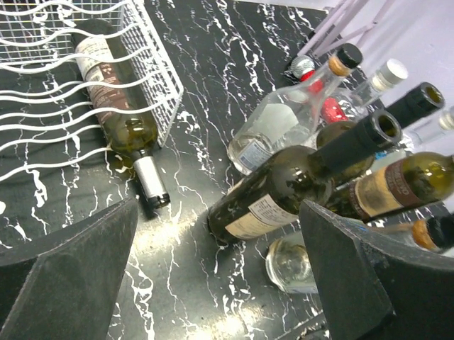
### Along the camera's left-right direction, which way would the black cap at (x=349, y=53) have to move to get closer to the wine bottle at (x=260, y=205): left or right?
Left

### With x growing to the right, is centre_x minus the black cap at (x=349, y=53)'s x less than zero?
Yes

